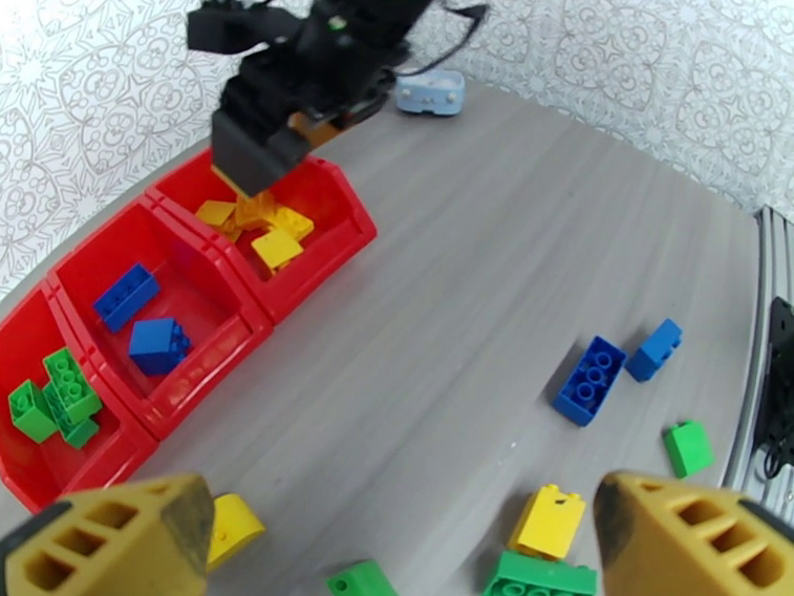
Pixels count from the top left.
For the blue brick located at 585,390 versus the small green brick located at 361,588 in the camera frame, the vertical direction is up.
Keeping the gripper fixed, to line up with it the blue brick located at 585,390 would have to be pushed in this view to the left.
Side of the gripper the yellow lego located at 544,532 is on (as seen in the image): right
In the frame, the yellow lego located at 544,532 relative to the small green brick located at 361,588 is on the right.
best vertical move in the frame to get away from the yellow lego located at 544,532: up
